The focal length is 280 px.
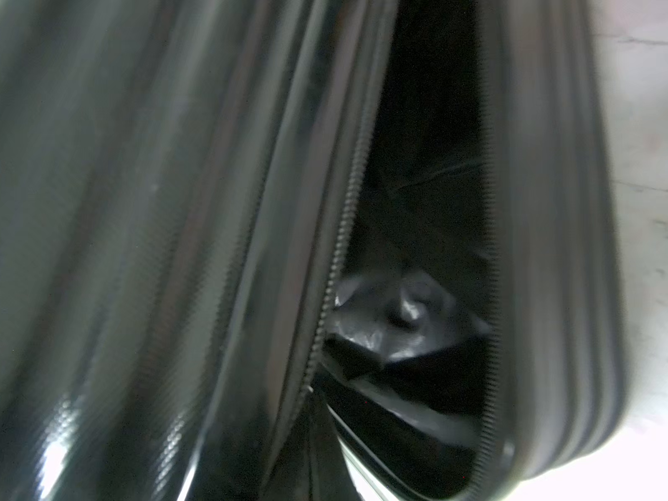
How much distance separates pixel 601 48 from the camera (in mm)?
178

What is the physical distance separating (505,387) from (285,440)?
0.081 m

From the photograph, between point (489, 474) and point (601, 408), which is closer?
point (489, 474)

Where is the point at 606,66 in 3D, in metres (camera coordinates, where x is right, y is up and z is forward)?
(0.154, 0.098, 0.176)

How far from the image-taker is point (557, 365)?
0.119m

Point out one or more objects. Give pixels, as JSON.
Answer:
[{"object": "zippers", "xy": [337, 261]}]

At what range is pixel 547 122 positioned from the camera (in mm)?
126

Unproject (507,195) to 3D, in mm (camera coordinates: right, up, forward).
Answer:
(62, 19, 110)

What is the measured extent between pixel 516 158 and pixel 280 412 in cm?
11.7

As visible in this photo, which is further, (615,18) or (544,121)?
(615,18)

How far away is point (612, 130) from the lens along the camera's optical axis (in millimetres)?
173

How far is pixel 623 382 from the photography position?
5.71 inches

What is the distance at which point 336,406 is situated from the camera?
0.225m

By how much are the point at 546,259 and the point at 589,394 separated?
0.058 metres

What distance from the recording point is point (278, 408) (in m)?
0.084

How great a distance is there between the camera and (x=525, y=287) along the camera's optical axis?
0.365ft

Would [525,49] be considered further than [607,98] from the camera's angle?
No
